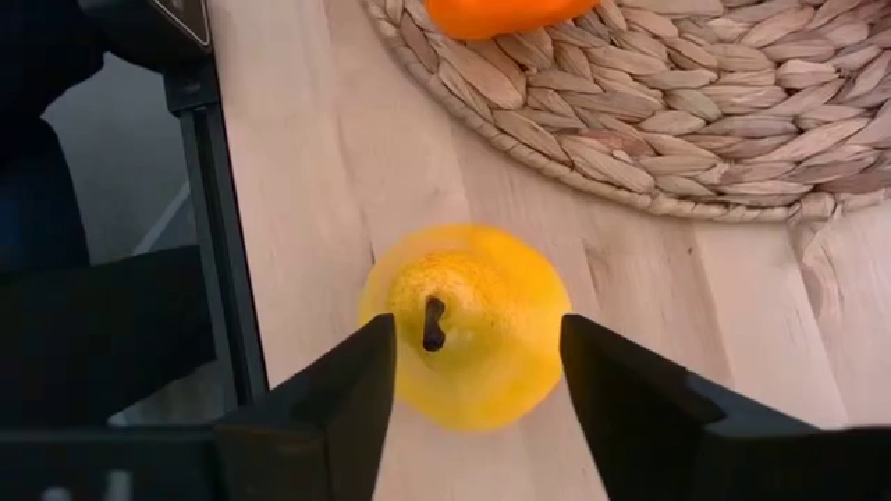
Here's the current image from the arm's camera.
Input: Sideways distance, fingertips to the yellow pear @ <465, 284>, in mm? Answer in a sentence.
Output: I'd say 5 millimetres to the left.
